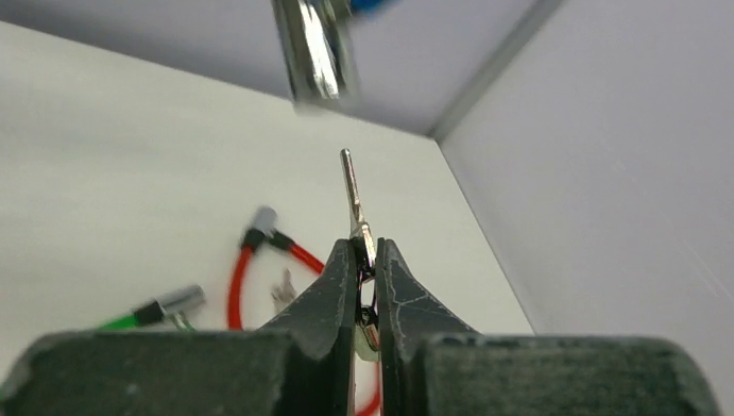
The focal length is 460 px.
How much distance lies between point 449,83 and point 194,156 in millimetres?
494

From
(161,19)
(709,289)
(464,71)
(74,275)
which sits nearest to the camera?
(74,275)

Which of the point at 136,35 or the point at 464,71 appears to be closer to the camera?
the point at 136,35

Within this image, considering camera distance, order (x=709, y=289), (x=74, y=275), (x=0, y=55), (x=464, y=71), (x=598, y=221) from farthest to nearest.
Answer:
1. (x=464, y=71)
2. (x=598, y=221)
3. (x=709, y=289)
4. (x=0, y=55)
5. (x=74, y=275)

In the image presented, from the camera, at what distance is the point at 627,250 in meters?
0.616

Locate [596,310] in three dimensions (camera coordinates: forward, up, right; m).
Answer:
(0.642, -0.143, 0.323)

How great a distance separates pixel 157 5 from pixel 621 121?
2.138ft

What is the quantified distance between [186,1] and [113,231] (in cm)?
33.7

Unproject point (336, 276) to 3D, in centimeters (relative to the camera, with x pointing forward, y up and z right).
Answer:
(10.9, -1.6, -0.7)

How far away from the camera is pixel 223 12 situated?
2.051 ft

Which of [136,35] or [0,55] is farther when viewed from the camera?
[136,35]

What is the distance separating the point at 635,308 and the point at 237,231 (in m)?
0.516

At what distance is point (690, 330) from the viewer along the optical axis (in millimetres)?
548

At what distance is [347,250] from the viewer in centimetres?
12.9

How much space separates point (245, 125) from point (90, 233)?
0.266m

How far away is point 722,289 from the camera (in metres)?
0.526

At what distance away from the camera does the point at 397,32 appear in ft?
2.386

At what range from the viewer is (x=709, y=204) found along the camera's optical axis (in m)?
0.545

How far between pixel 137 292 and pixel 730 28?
72.0 cm

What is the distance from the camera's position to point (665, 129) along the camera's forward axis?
0.591 m

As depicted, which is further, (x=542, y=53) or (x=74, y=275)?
(x=542, y=53)

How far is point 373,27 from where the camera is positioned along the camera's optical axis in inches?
27.82

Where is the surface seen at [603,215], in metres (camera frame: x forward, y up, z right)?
(0.645, -0.011, 0.337)
